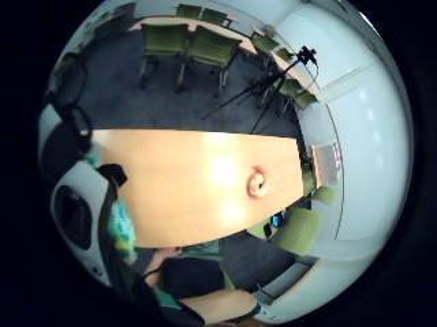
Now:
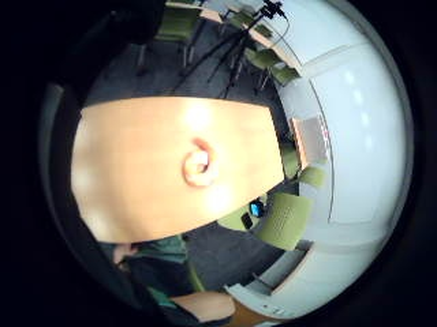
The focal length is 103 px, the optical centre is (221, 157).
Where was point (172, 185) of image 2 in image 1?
[238, 198]
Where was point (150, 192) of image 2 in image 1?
[223, 202]
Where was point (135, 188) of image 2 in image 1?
[213, 199]
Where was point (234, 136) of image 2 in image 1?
[274, 164]
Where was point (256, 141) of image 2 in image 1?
[286, 167]
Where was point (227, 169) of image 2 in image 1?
[269, 187]
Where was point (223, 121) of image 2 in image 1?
[268, 154]
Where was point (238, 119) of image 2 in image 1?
[276, 151]
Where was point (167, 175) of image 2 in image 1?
[235, 190]
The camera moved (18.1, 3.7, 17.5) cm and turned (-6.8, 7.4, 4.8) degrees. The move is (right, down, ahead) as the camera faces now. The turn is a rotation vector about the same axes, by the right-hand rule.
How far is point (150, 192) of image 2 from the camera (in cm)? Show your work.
Same point in image 1: (223, 202)
Lens distortion: too large to triangulate
Depth by eye ≈ 26.1 cm
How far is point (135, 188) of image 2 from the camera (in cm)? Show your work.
Same point in image 1: (213, 199)
Lens distortion: too large to triangulate
Depth by eye ≈ 23.9 cm
